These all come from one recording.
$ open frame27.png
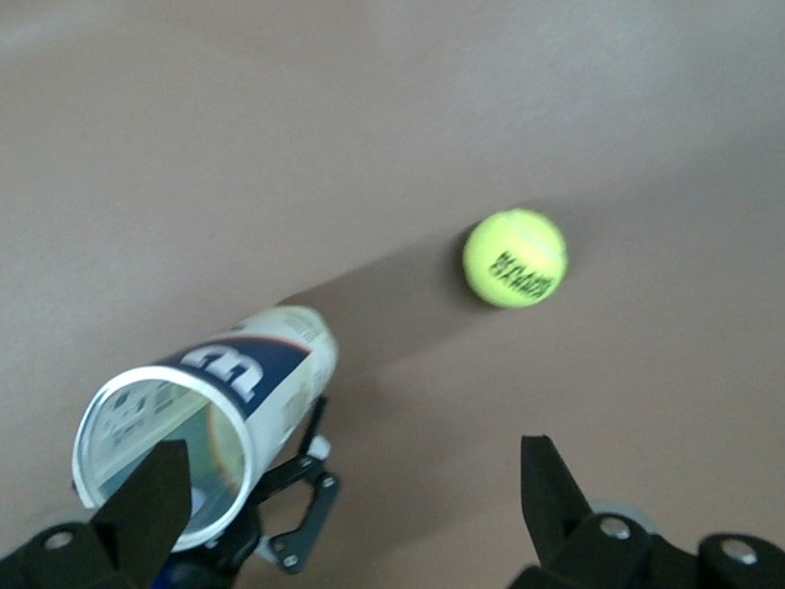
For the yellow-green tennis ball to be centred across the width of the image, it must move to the left.
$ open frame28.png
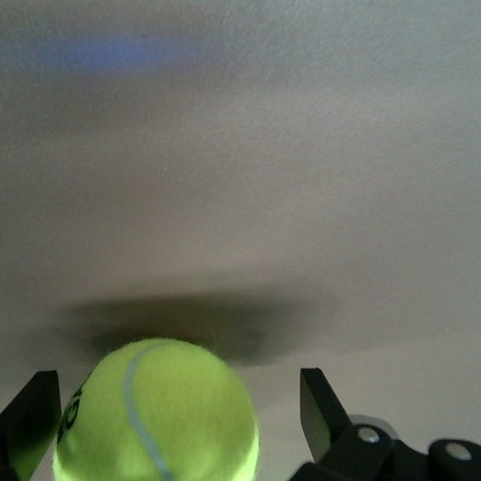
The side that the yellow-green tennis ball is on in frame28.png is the left.
